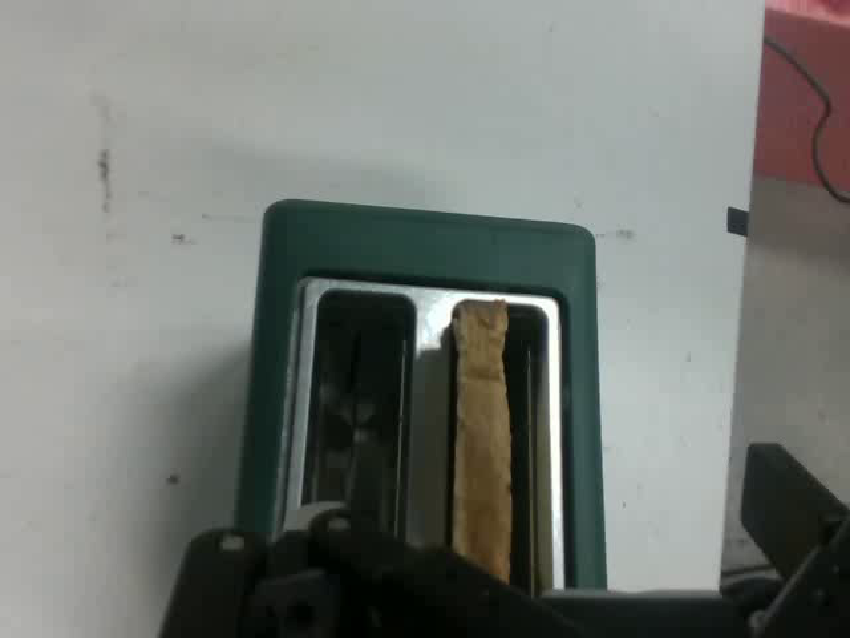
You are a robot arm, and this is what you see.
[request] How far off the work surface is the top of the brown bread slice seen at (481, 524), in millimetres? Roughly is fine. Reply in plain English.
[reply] The top of the brown bread slice seen at (481, 524) is 215mm above the work surface.
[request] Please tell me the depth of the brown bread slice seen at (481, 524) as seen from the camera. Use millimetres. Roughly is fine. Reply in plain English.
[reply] From where the picture was taken, the brown bread slice seen at (481, 524) is about 221mm away.
